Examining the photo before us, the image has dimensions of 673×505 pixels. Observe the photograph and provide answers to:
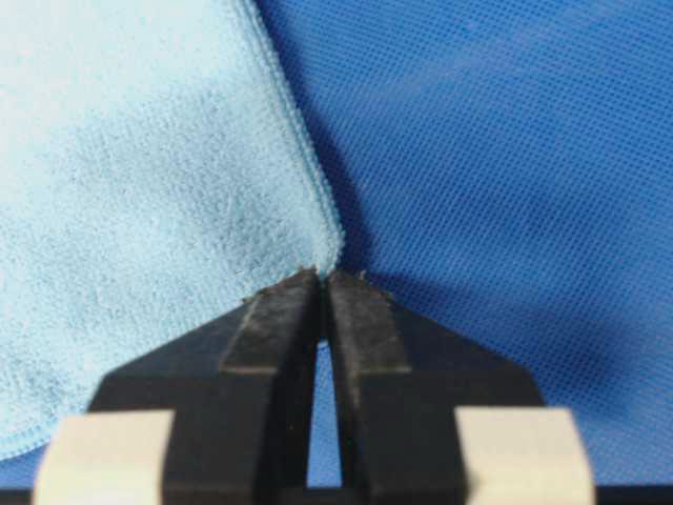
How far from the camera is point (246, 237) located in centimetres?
18.1

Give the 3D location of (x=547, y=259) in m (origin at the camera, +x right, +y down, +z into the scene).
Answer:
(0.051, -0.001, 0.163)

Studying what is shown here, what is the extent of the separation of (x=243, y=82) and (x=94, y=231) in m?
0.058

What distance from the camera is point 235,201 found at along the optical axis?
0.181m

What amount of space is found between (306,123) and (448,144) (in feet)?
0.127

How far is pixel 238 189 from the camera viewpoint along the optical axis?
181 mm

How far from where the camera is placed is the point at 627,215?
0.160m

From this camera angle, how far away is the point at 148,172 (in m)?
0.184

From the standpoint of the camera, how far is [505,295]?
0.540 ft

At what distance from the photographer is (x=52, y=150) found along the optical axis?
0.615 feet

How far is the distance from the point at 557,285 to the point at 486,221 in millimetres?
23

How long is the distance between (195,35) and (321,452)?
11.6cm

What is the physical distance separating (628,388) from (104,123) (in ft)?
0.492

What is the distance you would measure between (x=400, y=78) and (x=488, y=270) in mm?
51

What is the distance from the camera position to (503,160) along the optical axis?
16.3 centimetres

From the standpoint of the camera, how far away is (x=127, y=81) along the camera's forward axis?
18.3cm

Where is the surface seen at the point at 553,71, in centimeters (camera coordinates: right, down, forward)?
(5.2, -4.5, 16.0)

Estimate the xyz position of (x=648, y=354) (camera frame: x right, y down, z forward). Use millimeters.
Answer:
(75, 22, 161)
